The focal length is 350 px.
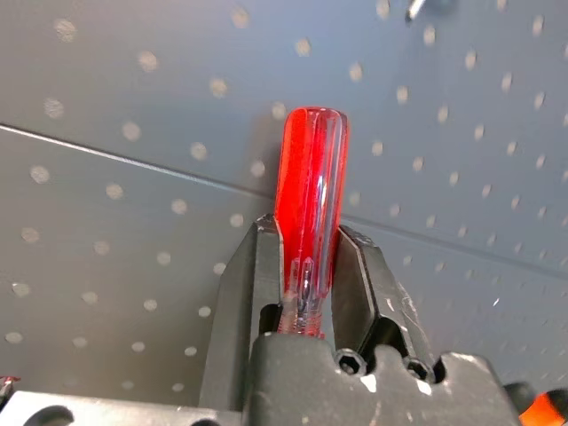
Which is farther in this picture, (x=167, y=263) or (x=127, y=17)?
(x=167, y=263)

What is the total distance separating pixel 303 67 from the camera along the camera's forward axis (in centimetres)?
12.7

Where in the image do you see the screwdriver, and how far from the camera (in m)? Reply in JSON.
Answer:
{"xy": [310, 195], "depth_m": 0.112}

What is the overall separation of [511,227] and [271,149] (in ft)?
0.47

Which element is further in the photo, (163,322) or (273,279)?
(163,322)

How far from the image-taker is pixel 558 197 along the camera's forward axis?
0.19 m

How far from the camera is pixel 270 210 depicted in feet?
0.48

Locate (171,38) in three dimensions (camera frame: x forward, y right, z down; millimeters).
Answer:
(113, -35, -56)

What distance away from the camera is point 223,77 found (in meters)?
0.12

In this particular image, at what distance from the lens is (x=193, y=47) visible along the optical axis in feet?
0.38

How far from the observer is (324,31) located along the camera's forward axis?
124 mm

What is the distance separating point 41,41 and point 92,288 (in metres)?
0.09

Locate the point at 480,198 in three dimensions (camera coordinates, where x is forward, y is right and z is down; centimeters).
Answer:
(17.5, 10.1, -0.8)

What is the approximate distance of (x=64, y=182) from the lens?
0.12 meters

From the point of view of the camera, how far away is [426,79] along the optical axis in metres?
0.14

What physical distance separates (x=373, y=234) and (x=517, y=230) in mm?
91

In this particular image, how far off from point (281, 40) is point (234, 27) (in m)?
0.02
